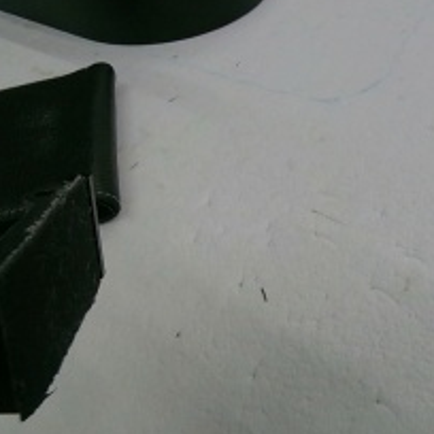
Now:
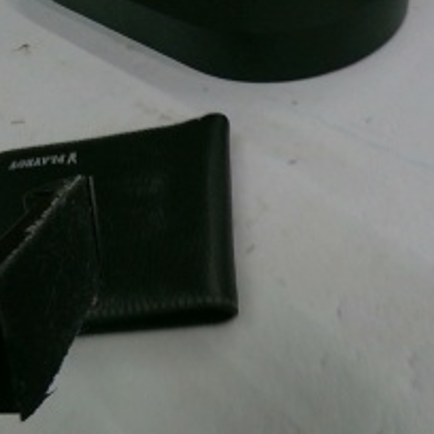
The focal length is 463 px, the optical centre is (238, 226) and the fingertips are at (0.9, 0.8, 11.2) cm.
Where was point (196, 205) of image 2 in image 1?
[82, 130]
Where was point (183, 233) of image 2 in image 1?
[70, 151]
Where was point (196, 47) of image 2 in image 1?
[89, 18]
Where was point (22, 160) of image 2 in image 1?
out of view
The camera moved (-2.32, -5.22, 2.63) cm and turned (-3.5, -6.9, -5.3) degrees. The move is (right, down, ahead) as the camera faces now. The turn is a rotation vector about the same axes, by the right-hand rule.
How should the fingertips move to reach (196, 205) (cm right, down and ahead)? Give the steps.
Same point in image 1: (82, 130)
Lens distortion: small
With the camera's turn undone = (82, 130) rotated by (3.5, 6.9, 5.3) degrees = (151, 92)
Parallax in y = 92 − 205 = -113 px
Pixels from centre = 92 − 226 = -134 px
Depth = (focal length × move down − pixels from centre × move ahead) ÷ parallax = (463 × (-5.22) − (-134) × 2.63) ÷ (-113) = (-2416.86 − (-352.42)) ÷ (-113) = -2064.44 ÷ (-113) = 18.3 cm
Right of the camera = (x − centre x) × depth ÷ focal length = (196 − 238) × 18.3 ÷ 463 = -1.7 cm
Down from the camera = (y − centre y) × depth ÷ focal length = (205 − 226) × 18.3 ÷ 463 = -0.8 cm
Offset = (right, down, depth) − fingertips = (-1.7, -0.8, 18.3) − (0.9, 0.8, 11.2) = (-2.6, -1.6, 7.1) cm
Between the fingers? no
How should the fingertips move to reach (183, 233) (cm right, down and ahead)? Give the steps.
Same point in image 1: (70, 151)
Lens distortion: small
With the camera's turn undone = (70, 151) rotated by (3.5, 6.9, 5.3) degrees = (138, 112)
Parallax in y = 112 − 233 = -121 px
Pixels from centre = 112 − 226 = -114 px
Depth = (focal length × move down − pixels from centre × move ahead) ÷ parallax = (463 × (-5.22) − (-114) × 2.63) ÷ (-121) = (-2416.86 − (-299.82)) ÷ (-121) = -2117.04 ÷ (-121) = 17.5 cm
Right of the camera = (x − centre x) × depth ÷ focal length = (183 − 238) × 17.5 ÷ 463 = -2.1 cm
Down from the camera = (y − centre y) × depth ÷ focal length = (233 − 226) × 17.5 ÷ 463 = 0.3 cm
Offset = (right, down, depth) − fingertips = (-2.1, 0.3, 17.5) − (0.9, 0.8, 11.2) = (-3.0, -0.5, 6.3) cm
Between the fingers? no
